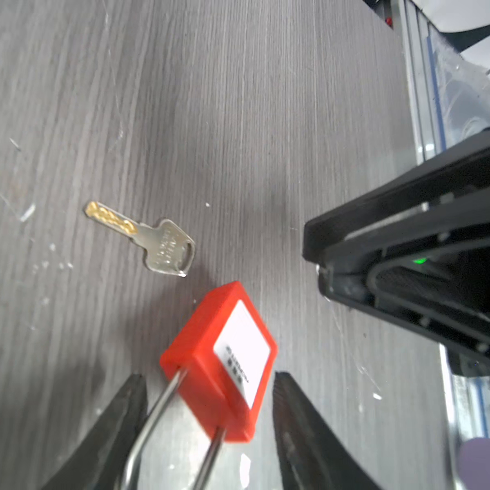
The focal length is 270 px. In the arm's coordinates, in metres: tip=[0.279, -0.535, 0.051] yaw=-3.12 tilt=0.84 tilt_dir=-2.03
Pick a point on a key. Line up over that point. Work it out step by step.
Key: at (145, 237)
Where the gripper would land: (194, 386)
Error right in the image ~ -0.016 m
Error up in the image ~ 0.055 m
Image right, in the arm's axes = (cos(yaw), sin(yaw)) = (cos(-3.12), sin(-3.12)) = (-1.000, -0.022)
Image up, in the arm's axes = (-sin(yaw), cos(yaw)) = (0.022, -1.000)
Move = error right * image right + error up * image up = -0.016 * (-1.000, -0.022) + 0.055 * (0.022, -1.000) = (0.017, -0.055) m
New position = tip + move = (0.279, -0.535) + (0.017, -0.055) = (0.296, -0.590) m
Distance to move = sqrt(0.017**2 + (-0.055)**2) = 0.058 m
Already lined up (within 0.02 m)? 0.058 >= 0.02, so no
